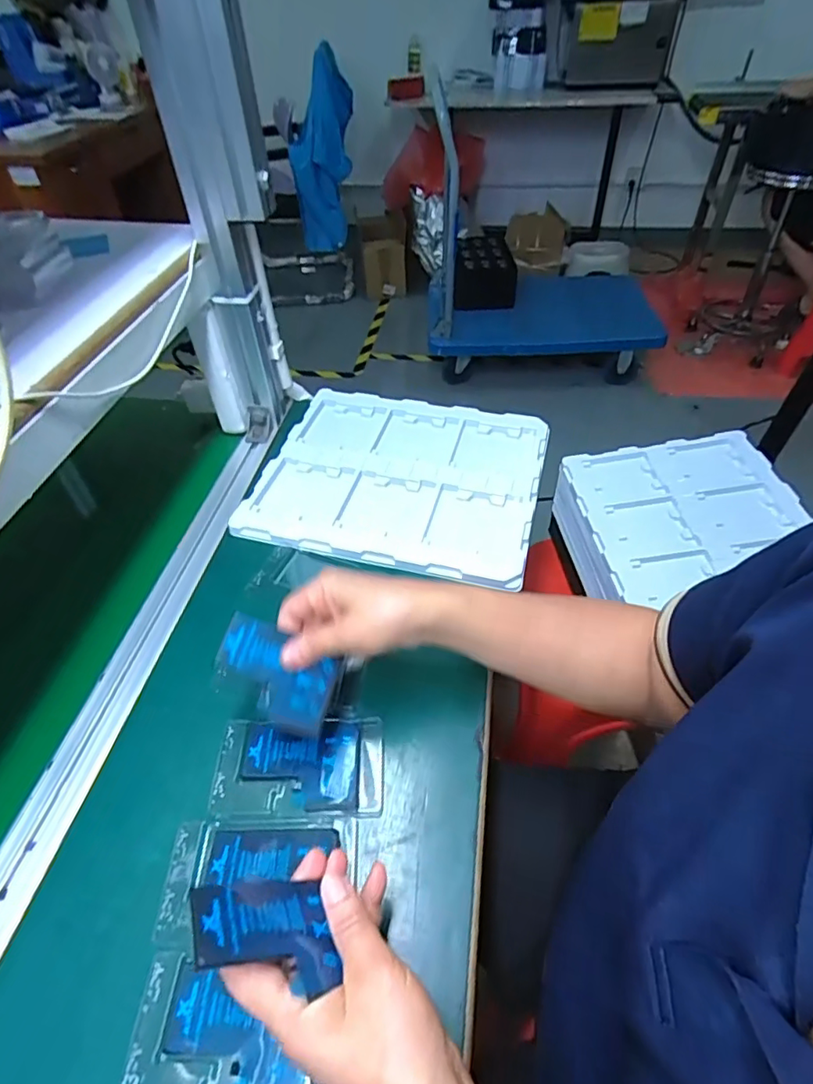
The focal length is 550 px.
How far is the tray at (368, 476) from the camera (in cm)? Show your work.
Edge pixels: (234, 511), (526, 559)
True span ~ 35.5 cm
Span in the image = sqrt((526 - 234)**2 + (559 - 511)**2) = 296 px
Distance from the camera = focal length * true span / span in the image = 550 * 35.5 / 296 = 66.0 cm
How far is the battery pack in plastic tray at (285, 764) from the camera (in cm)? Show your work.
Edge pixels: (215, 770), (384, 768)
True span ~ 13.2 cm
Span in the image = sqrt((384 - 215)**2 + (770 - 768)**2) = 169 px
Distance from the camera = focal length * true span / span in the image = 550 * 13.2 / 169 = 43.0 cm
